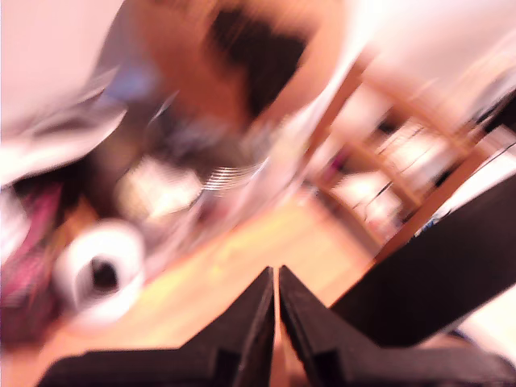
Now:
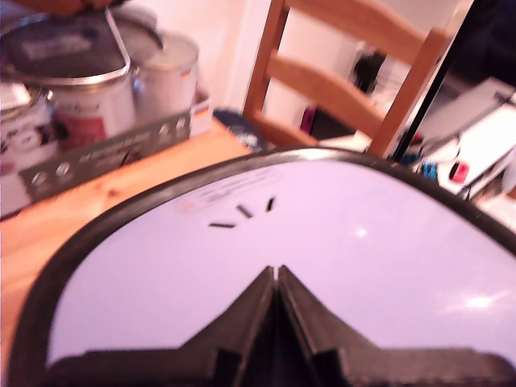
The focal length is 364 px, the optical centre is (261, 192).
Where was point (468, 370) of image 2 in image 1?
on the gripper
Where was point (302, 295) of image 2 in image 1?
on the gripper
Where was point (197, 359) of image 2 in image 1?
on the gripper
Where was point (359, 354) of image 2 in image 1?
on the gripper
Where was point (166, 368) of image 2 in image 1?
on the gripper
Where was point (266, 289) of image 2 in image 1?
on the gripper
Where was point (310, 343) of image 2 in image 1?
on the gripper
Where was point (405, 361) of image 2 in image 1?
on the gripper
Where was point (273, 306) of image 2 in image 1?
on the gripper
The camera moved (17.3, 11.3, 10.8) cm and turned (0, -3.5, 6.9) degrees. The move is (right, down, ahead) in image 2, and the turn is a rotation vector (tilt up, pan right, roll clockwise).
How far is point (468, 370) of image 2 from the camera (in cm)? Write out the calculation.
In image 1: it moves with the camera, so can't triangulate
Depth by eye ≈ 5.2 cm
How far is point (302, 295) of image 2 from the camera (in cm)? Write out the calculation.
In image 1: it moves with the camera, so can't triangulate
Depth by eye ≈ 10.5 cm
